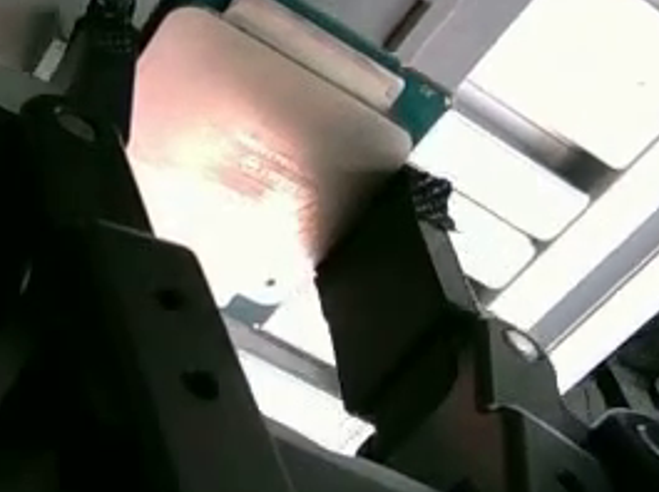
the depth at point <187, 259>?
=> Estimated at 9.2 cm.
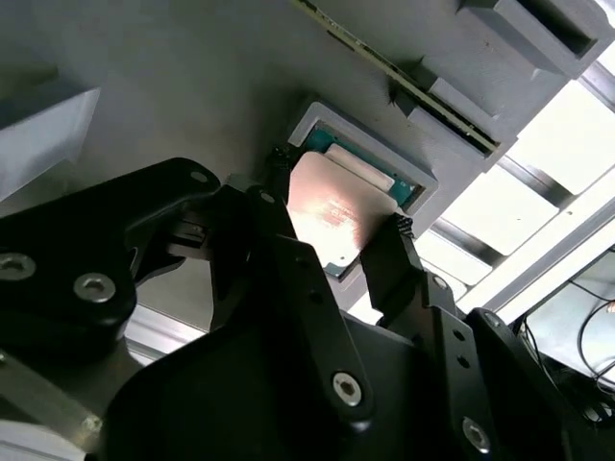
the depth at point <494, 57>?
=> Estimated at 12.9 cm.
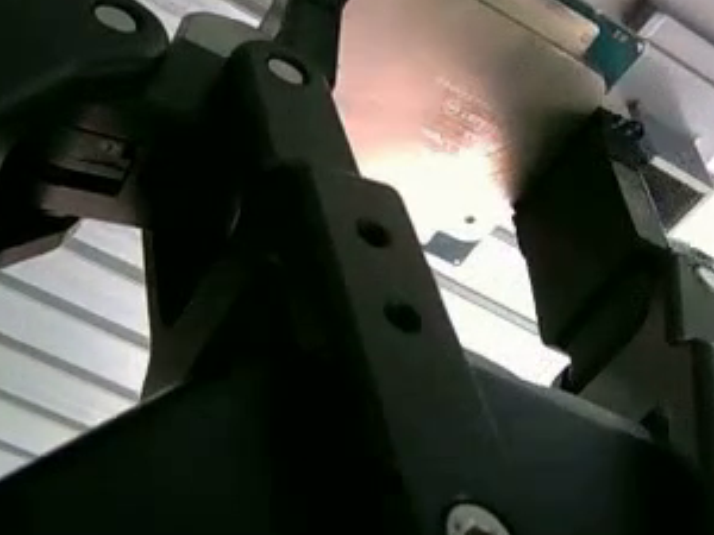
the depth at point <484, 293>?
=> Estimated at 47.4 cm.
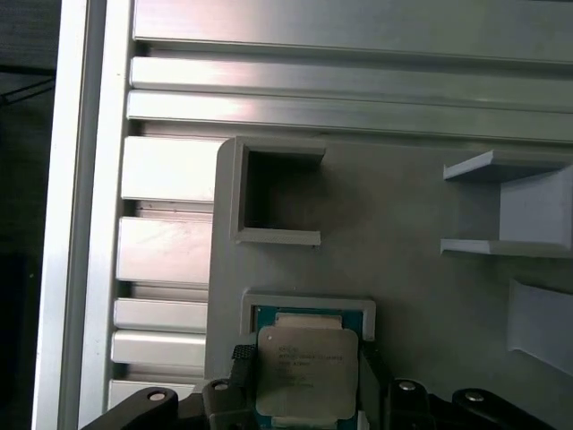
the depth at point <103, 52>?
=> Estimated at 17.7 cm.
